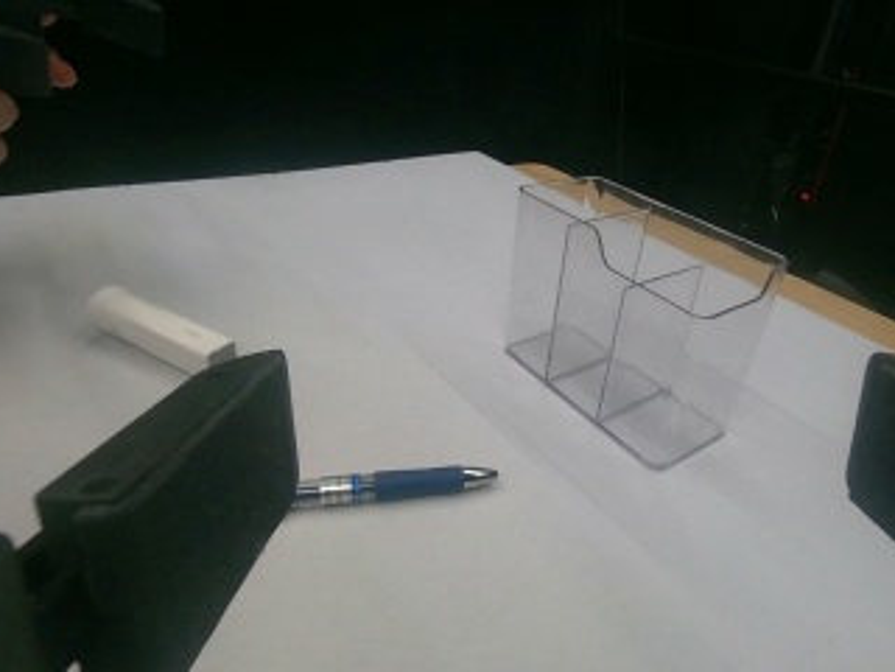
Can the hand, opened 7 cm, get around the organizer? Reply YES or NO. NO.
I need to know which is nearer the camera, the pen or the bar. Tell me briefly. Pretty sure it's the pen.
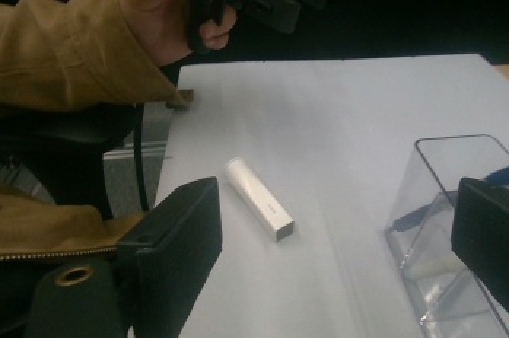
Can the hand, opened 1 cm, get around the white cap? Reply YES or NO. NO.
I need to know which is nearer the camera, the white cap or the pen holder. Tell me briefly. Pretty sure it's the pen holder.
